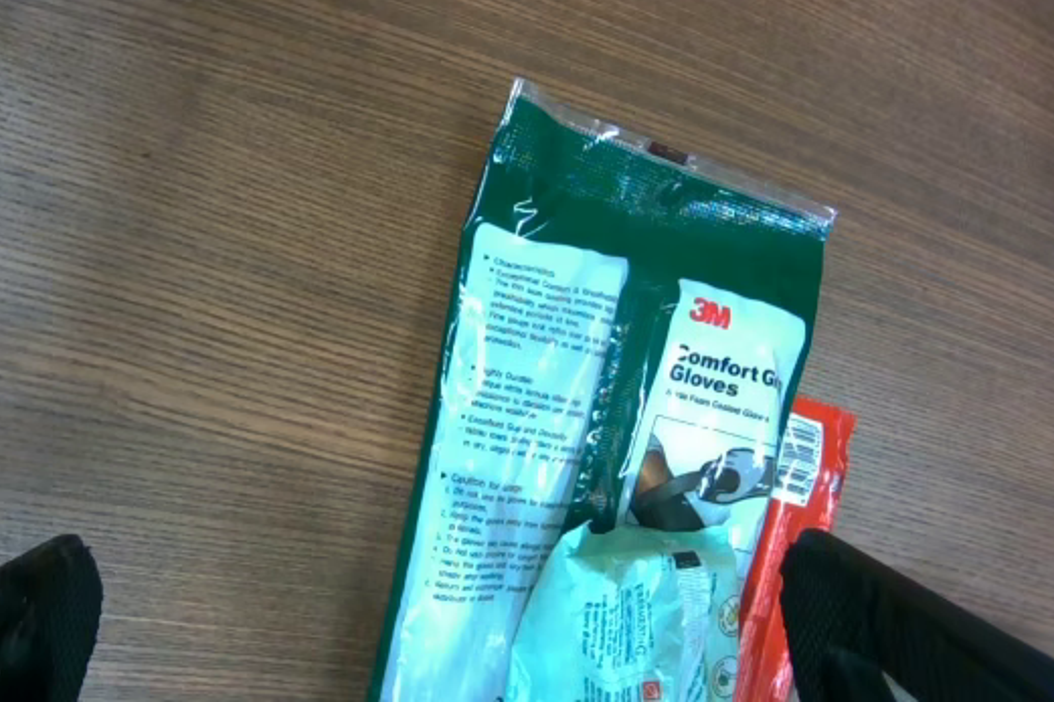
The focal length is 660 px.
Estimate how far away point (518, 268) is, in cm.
20.3
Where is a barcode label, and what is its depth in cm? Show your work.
Location: (802, 437)
Opposite edges: (791, 501), (806, 420)
Apparent size = sqrt((806 - 791)^2 + (501 - 420)^2) = 82 px
Real size ≈ 3.0 cm
Distance from the camera = focal length * real size / apparent size = 660 * 3.0 / 82 = 24.1 cm
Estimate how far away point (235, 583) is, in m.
0.20
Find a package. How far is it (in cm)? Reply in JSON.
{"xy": [640, 268], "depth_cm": 21.3}
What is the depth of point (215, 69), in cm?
19.1
